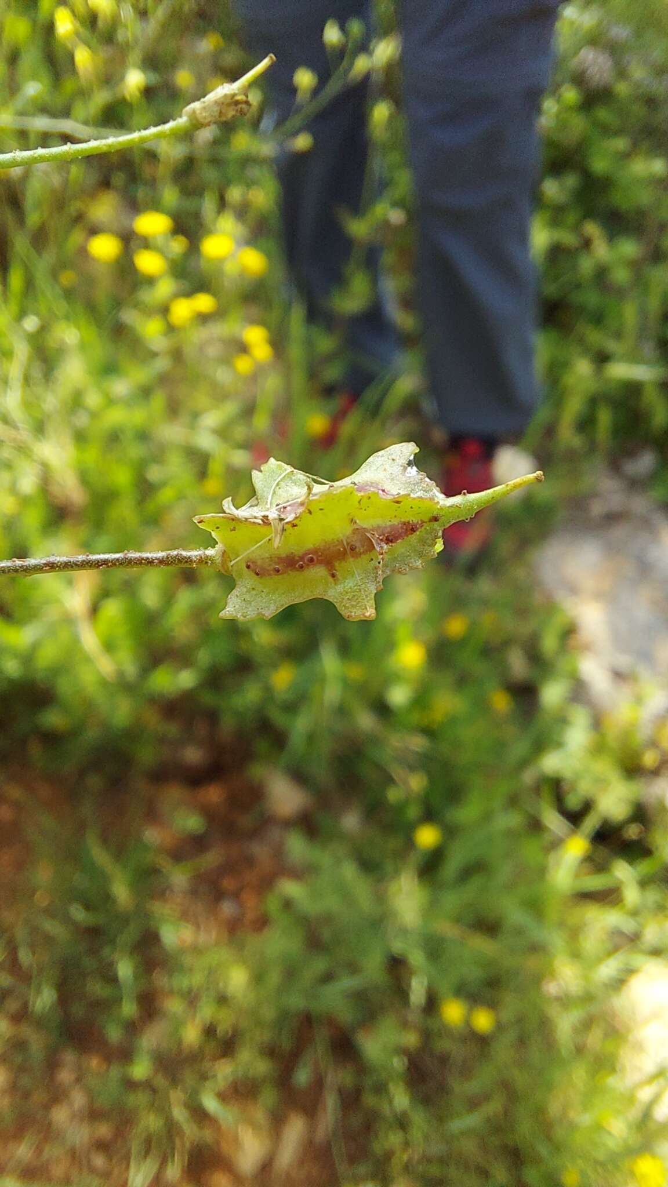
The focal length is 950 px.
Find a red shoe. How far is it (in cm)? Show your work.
Position in the image: (469, 482)
Opposite edges: (465, 560), (469, 437)
Size in pixels = sqrt((469 - 465)^2 + (560 - 437)^2) = 123 px
True size: about 16.0 cm
Depth = focal length * true size / size in pixels = 950 * 16.0 / 123 = 123.6 cm
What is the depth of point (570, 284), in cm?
119.4
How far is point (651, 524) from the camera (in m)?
1.312
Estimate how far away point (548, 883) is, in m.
1.011
